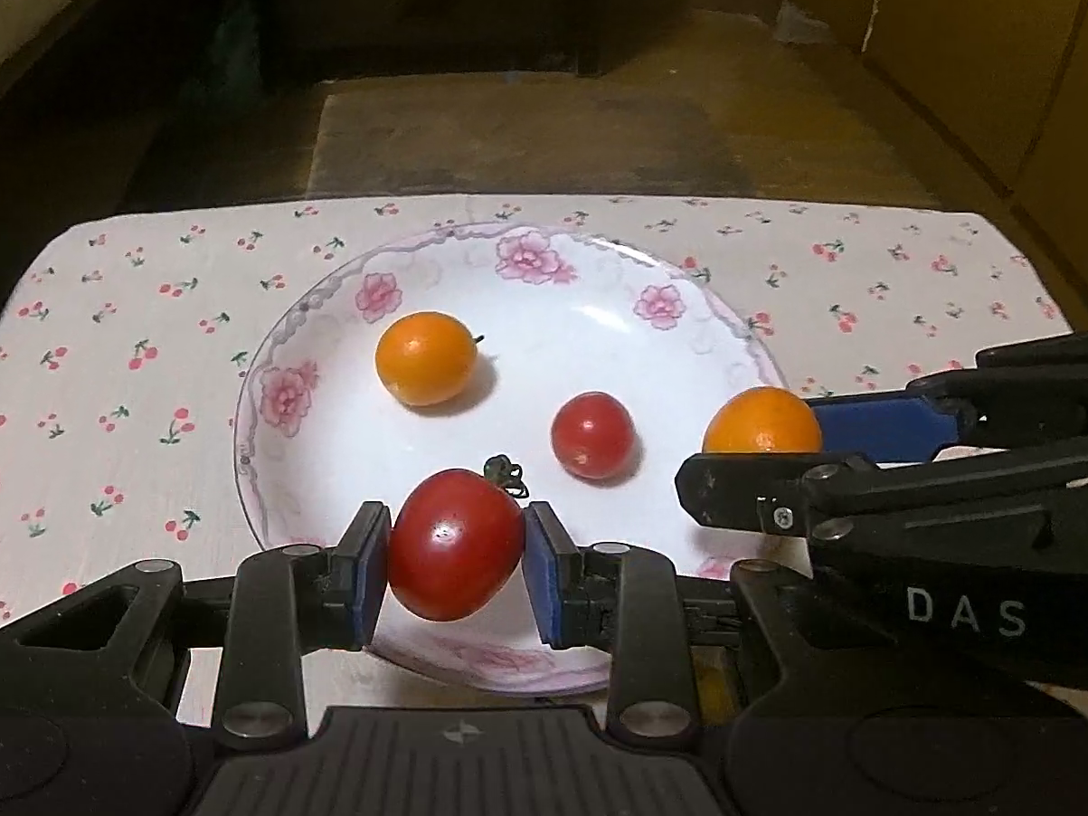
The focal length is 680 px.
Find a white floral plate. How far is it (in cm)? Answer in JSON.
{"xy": [570, 312], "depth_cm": 27.3}
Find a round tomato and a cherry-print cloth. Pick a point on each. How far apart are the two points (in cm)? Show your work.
Round tomato: at (595, 439), depth ≈ 21.4 cm
Cherry-print cloth: at (82, 450), depth ≈ 23.8 cm
Offset across the image ≈ 19.5 cm
Depth offset = 23.8 - 21.4 = 2.4 cm
Total distance = sqrt(offset across the image^2 + depth offset^2) = sqrt(19.5^2 + 2.4^2) = 19.6 cm
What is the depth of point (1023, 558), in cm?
6.2
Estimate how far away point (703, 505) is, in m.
0.158
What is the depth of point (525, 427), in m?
0.242
